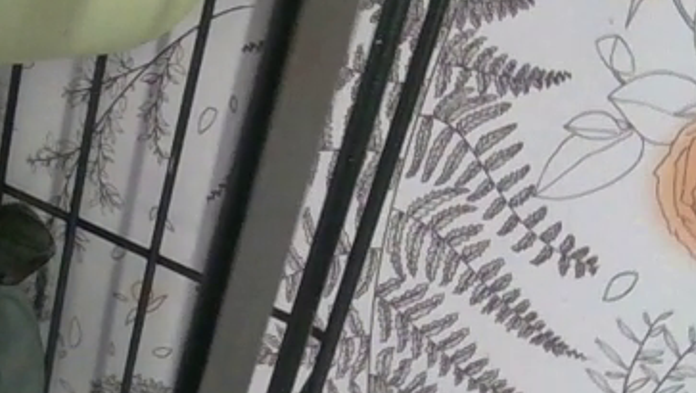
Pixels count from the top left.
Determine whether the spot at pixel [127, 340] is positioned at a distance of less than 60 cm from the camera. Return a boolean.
True

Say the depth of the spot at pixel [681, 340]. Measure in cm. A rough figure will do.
20 cm

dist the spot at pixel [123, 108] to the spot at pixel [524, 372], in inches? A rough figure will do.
5 in

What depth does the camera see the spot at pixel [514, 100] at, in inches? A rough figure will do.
8 in

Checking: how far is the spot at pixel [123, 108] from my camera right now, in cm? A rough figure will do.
23 cm

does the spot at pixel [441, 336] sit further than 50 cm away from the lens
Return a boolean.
False

